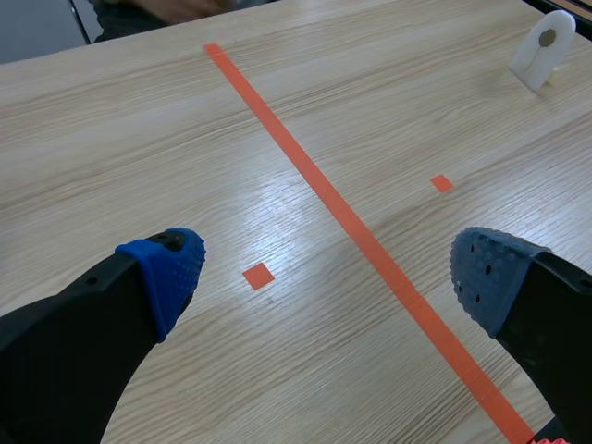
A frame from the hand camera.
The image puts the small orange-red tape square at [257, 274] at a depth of 30.8 centimetres.
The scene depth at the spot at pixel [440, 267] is 32.4 centimetres.
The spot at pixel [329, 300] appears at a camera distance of 30.0 centimetres.
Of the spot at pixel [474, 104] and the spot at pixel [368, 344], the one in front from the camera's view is the spot at pixel [368, 344].
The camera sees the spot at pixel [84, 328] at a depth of 7.3 centimetres.
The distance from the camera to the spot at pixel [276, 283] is 30.5 centimetres.
